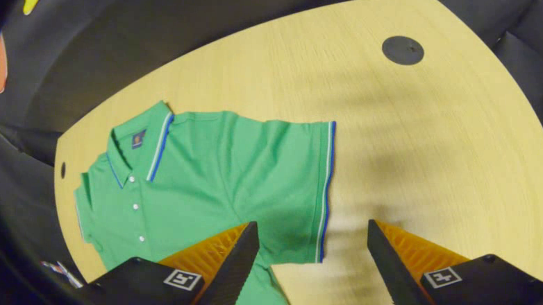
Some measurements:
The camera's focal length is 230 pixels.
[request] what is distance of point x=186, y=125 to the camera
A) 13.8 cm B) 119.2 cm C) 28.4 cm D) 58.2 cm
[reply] C
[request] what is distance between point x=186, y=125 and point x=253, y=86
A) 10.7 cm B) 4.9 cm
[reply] A
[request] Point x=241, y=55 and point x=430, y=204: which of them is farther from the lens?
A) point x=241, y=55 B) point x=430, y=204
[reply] A
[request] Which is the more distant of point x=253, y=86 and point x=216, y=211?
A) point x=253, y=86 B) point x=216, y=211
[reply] A
